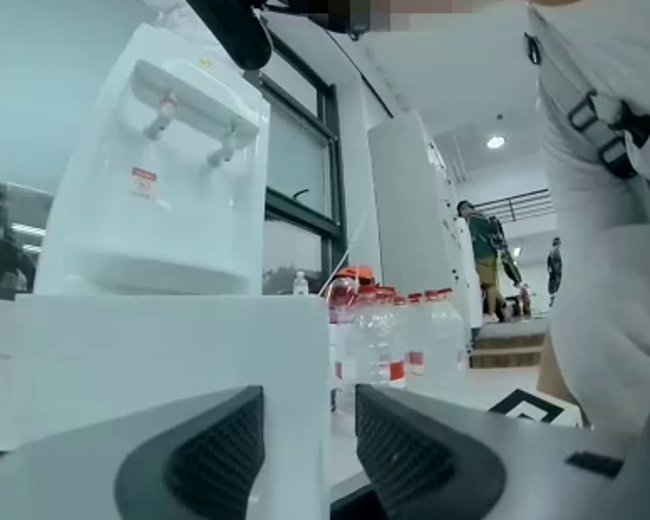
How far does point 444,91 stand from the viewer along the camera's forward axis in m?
2.534

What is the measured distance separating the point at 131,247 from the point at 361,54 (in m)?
2.754

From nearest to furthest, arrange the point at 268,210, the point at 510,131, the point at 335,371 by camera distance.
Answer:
the point at 335,371 < the point at 268,210 < the point at 510,131

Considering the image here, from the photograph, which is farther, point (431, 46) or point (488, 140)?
point (488, 140)

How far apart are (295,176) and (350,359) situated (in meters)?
1.213

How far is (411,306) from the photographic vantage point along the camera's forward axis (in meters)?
1.181

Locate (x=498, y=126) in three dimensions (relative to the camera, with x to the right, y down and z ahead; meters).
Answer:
(4.599, -3.508, 5.605)

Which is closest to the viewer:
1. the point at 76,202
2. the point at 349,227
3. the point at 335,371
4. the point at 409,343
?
the point at 76,202

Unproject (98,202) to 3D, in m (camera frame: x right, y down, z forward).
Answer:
(-0.267, -0.071, 0.231)

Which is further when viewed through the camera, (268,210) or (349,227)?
(349,227)

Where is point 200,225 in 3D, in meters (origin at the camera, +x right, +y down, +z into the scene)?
(-0.187, -0.053, 0.353)

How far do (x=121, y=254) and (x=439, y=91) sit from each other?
11.211 ft

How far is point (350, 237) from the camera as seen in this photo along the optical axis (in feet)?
5.915

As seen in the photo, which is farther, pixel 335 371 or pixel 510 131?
pixel 510 131

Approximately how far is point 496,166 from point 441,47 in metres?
6.842

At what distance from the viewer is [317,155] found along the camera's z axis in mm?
1896

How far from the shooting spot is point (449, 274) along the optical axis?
138.0cm

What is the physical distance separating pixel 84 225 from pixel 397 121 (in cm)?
200.9

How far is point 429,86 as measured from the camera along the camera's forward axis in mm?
2487

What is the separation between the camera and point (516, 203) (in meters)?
6.668

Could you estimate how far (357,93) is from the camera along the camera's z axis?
204.2cm

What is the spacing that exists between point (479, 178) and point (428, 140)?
24.725 feet

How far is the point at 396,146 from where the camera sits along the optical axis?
172.0cm
